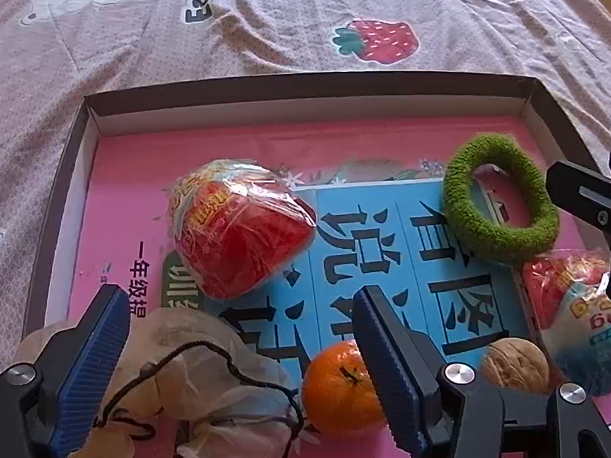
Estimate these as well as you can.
Input: Were the wrist camera rolled upside down about its lens axis, would the walnut show up to the right or left of the red wrapped egg at (244,233)?
Output: left
Input: If this photo were flipped upside down, would the walnut appear below the red wrapped egg at (244,233)?
Output: no
Input: To get the cream gauze pouch more centred, should the arm rotate the camera a bit right?
Output: no
Input: Should a planner that only sees the left half of the picture be able to grasp the cream gauze pouch?
Output: yes
Input: Which way, left or right in the camera's view, would the walnut move if kicked on the side turned away from the red wrapped egg at (244,233)?
Output: left
